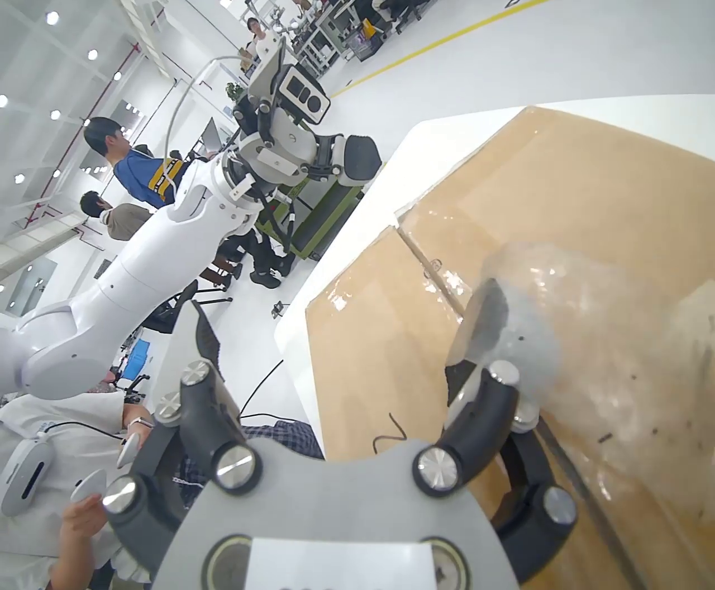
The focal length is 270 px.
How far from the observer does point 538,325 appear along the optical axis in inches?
3.08

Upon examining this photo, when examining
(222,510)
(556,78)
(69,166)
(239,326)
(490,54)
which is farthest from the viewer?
(69,166)

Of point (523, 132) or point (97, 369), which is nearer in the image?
point (523, 132)

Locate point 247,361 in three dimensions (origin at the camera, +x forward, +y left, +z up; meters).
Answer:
(1.966, 0.746, -0.565)

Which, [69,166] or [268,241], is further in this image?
[69,166]

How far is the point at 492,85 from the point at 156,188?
202.7 centimetres

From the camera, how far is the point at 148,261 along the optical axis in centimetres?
32.9

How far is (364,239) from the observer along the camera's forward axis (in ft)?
1.783

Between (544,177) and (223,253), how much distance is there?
3095mm

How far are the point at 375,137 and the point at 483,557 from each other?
2658mm

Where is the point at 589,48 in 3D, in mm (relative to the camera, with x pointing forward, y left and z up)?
(1125, -1178, 1154)

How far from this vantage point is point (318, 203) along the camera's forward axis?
1.868 m

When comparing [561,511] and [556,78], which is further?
[556,78]

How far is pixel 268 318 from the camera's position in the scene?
203.7cm

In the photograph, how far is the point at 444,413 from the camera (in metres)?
0.127

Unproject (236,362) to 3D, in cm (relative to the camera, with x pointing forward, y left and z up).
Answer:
(208.4, 88.3, -60.4)

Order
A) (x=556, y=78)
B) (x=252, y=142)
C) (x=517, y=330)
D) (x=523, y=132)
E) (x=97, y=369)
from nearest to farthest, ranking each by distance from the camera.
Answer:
(x=517, y=330) → (x=523, y=132) → (x=252, y=142) → (x=97, y=369) → (x=556, y=78)

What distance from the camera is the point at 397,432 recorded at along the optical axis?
0.141 meters

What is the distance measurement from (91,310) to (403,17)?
466.7 cm

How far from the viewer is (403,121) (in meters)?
2.096

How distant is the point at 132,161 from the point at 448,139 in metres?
1.626

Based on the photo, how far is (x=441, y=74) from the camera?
203.0 cm

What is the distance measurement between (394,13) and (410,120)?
8.189 ft
